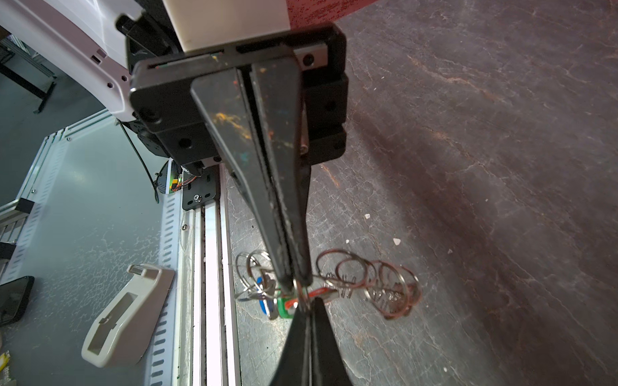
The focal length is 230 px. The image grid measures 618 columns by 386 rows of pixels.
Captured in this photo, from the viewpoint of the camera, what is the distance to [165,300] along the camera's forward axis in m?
0.35

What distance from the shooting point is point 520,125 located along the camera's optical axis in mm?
316

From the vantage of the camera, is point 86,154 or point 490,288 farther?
point 86,154

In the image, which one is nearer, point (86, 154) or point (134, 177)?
point (134, 177)

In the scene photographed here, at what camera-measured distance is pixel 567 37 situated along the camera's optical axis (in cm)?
35.4

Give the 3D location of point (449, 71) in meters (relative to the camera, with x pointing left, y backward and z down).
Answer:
(-0.243, -0.387, -0.197)

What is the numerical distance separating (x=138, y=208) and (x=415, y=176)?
1.656 ft

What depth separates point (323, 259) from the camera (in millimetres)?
312

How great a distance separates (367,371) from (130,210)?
482 millimetres

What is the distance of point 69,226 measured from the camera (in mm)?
477

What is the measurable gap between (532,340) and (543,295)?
0.04m

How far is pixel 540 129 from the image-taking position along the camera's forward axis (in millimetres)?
307

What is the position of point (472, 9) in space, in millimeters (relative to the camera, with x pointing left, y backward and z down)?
(-321, -434, -337)

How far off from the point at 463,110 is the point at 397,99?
101 mm

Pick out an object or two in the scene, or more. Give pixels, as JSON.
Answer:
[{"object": "keyring", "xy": [372, 281]}]

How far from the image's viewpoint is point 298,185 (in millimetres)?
82

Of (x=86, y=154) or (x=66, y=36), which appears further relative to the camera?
(x=86, y=154)

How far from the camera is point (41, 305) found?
16.03 inches
